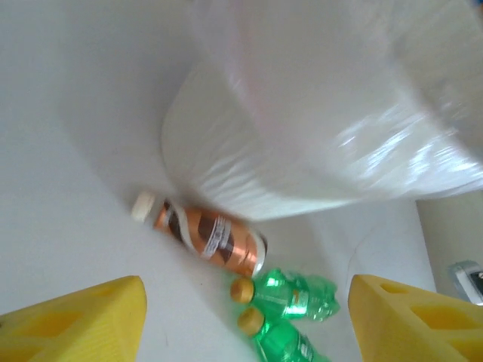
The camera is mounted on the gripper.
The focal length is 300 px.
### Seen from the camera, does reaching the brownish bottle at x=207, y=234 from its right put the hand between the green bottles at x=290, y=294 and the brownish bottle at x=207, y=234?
yes

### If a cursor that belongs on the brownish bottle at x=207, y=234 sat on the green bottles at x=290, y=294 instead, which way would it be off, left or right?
right

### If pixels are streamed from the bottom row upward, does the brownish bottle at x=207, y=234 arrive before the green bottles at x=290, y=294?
no

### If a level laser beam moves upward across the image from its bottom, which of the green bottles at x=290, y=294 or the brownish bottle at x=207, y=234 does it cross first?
the green bottles

